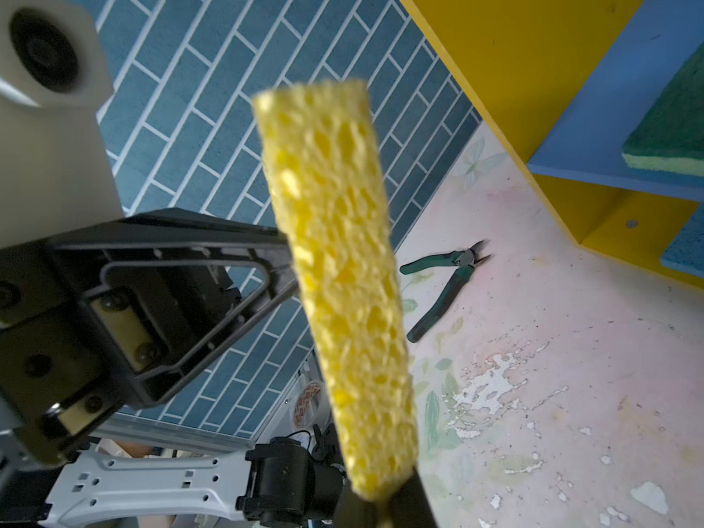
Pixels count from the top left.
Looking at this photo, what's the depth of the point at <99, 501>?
Roughly 32.0 cm.
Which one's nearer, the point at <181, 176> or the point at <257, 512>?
The point at <257, 512>.
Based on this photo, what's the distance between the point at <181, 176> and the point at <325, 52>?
Roughly 30.9 cm.
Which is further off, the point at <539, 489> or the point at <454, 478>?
The point at <454, 478>.
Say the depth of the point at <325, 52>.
Roughly 52.5 cm.
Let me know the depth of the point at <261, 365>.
Roughly 67.9 cm.
